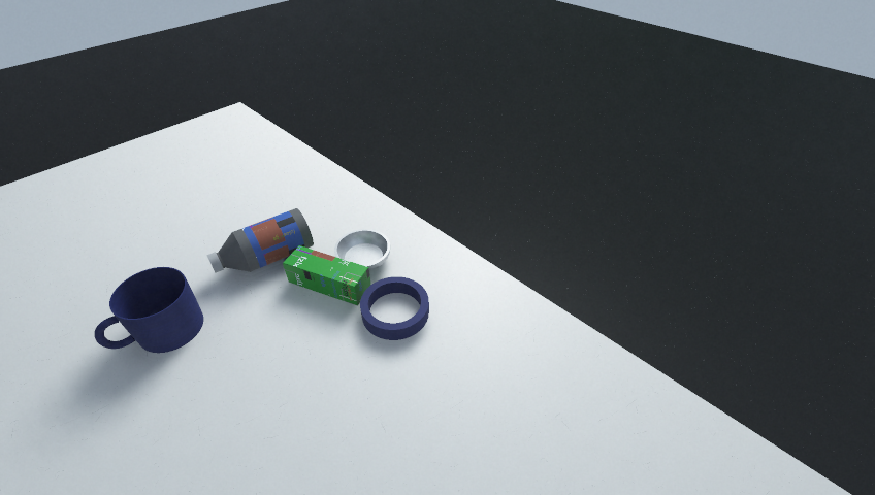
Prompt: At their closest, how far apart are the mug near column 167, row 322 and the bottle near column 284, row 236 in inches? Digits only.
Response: 2

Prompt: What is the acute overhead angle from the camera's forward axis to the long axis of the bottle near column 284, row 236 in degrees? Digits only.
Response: 55

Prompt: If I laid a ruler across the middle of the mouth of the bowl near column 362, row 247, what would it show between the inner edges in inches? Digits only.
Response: 3

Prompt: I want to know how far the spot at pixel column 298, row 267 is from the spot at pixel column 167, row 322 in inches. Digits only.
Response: 7

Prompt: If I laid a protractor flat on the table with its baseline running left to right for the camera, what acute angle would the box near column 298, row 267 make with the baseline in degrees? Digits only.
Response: 22

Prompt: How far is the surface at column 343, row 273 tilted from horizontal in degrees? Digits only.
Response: 0

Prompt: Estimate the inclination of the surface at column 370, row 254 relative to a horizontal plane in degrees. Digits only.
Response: 0

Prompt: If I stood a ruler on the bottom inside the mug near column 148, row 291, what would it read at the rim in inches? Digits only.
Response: 3

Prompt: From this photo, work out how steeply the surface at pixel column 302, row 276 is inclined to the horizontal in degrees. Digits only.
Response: 90

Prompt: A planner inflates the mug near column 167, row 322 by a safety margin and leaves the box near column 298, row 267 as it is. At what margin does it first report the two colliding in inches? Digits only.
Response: 5

